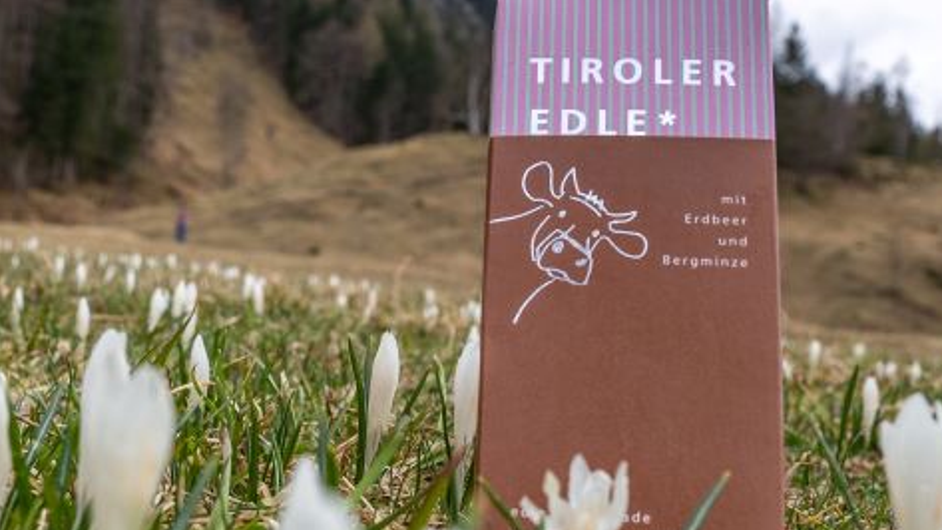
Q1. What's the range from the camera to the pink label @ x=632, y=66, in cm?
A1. 33.1 cm

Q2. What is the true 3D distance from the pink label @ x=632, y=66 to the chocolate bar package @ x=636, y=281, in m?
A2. 0.055 m

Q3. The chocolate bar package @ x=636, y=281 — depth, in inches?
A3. 13.0 in

